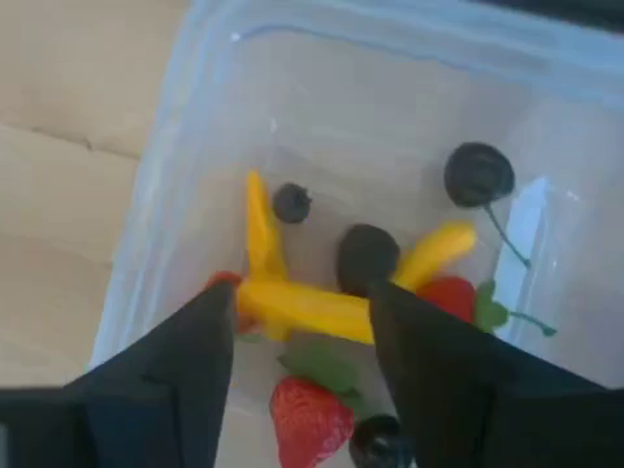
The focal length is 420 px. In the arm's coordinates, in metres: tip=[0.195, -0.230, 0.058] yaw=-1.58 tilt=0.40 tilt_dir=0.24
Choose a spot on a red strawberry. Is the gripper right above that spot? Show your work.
Red strawberry: pixel (312, 417)
Going straight down, the gripper lands at: (310, 283)
Offset right in the picture ≈ 0.000 m
Offset up in the picture ≈ -0.050 m
Picture right, in the arm's axes = (cos(yaw), sin(yaw)) = (cos(-1.58), sin(-1.58)) = (-0.009, -1.000)
Picture up, in the arm's axes = (-sin(yaw), cos(yaw)) = (1.000, -0.009)
Move = offset right × picture right + offset up × picture up = 0.000 × (-0.009, -1.000) + (-0.050) × (1.000, -0.009) = (-0.050, 0.000) m
Goal = tip + move = (0.195, -0.230) + (-0.050, 0.000) = (0.145, -0.230) m
Distance to move = √((-0.050)² + 0.000²) = 0.050 m
Lined up (within 0.02 m)? 0.050 ≥ 0.02, so no
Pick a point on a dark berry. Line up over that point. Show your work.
Dark berry: pixel (367, 248)
Going straight down, the gripper lands at: (310, 283)
Offset right in the picture ≈ 0.022 m
Offset up in the picture ≈ 0.013 m
Picture right, in the arm's axes = (cos(yaw), sin(yaw)) = (cos(-1.58), sin(-1.58)) = (-0.009, -1.000)
Picture up, in the arm's axes = (-sin(yaw), cos(yaw)) = (1.000, -0.009)
Move = offset right × picture right + offset up × picture up = 0.022 × (-0.009, -1.000) + 0.013 × (1.000, -0.009) = (0.013, -0.022) m
Goal = tip + move = (0.195, -0.230) + (0.013, -0.022) = (0.208, -0.252) m
Distance to move = √(0.013² + (-0.022)²) = 0.026 m
Lined up already (within 0.02 m)? 0.026 ≥ 0.02, so no
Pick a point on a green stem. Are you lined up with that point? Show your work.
Green stem: pixel (525, 261)
Going straight down, the gripper lands at: (310, 283)
Offset right in the picture ≈ 0.088 m
Offset up in the picture ≈ 0.008 m
Picture right, in the arm's axes = (cos(yaw), sin(yaw)) = (cos(-1.58), sin(-1.58)) = (-0.009, -1.000)
Picture up, in the arm's axes = (-sin(yaw), cos(yaw)) = (1.000, -0.009)
Move = offset right × picture right + offset up × picture up = 0.088 × (-0.009, -1.000) + 0.008 × (1.000, -0.009) = (0.007, -0.088) m
Goal = tip + move = (0.195, -0.230) + (0.007, -0.088) = (0.202, -0.318) m
Distance to move = √(0.007² + (-0.088)²) = 0.088 m
Lined up (within 0.02 m)? 0.088 ≥ 0.02, so no
